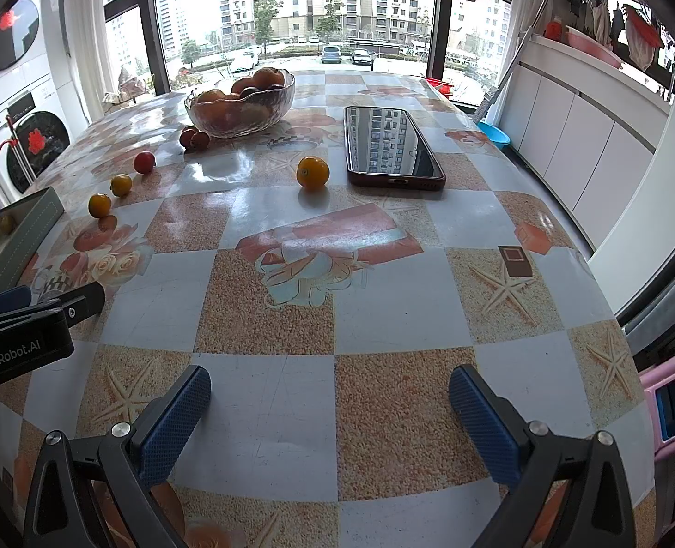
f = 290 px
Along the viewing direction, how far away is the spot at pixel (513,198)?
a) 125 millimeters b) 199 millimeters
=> b
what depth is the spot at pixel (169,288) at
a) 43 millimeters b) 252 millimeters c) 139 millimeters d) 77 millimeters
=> c
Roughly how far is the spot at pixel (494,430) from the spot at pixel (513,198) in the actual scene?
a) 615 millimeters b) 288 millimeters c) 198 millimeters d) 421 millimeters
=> c
